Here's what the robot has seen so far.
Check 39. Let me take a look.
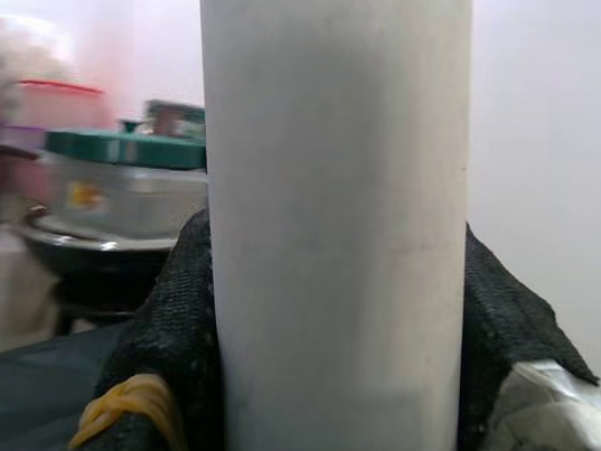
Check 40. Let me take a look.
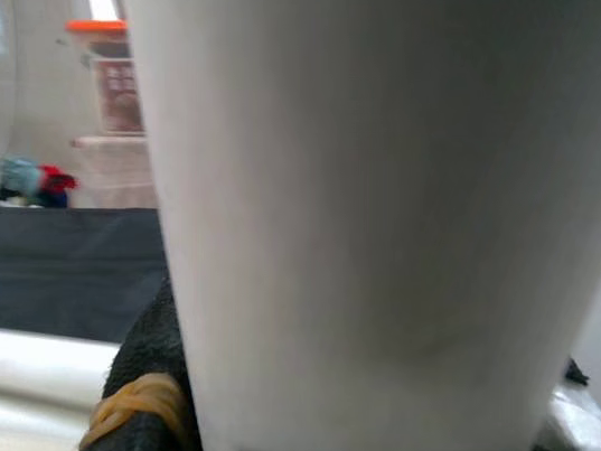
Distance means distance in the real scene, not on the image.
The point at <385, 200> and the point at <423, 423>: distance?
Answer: 32 millimeters.
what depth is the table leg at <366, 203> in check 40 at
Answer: 45 millimeters.
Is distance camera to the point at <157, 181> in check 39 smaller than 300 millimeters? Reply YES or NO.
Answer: NO.
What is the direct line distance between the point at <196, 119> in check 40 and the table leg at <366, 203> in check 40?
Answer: 20 millimeters.
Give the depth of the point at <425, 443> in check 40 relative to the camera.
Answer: 61 millimeters.
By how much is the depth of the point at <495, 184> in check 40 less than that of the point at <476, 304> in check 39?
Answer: 21 millimeters.
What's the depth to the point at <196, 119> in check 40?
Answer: 47 millimeters.
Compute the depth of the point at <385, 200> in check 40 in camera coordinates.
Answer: 45 millimeters.
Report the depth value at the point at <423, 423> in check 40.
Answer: 59 millimeters.
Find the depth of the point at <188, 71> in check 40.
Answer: 45 millimeters.
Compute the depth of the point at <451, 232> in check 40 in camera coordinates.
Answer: 46 millimeters.
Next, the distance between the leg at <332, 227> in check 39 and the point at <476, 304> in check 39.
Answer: 26 millimeters.
